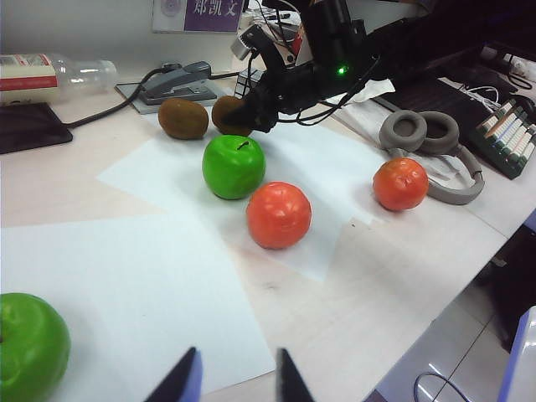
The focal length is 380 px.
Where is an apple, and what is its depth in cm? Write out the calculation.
Pixel: (233, 158)
Opposite edges: (202, 167), (265, 167)
Size in the image = 265 - 202 = 63 px
Actual size ≈ 7.7 cm
Depth = focal length · actual size / size in the image = 380 · 7.7 / 63 = 46.4 cm
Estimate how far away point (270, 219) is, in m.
0.405
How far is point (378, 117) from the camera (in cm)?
82.4
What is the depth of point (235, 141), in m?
0.475
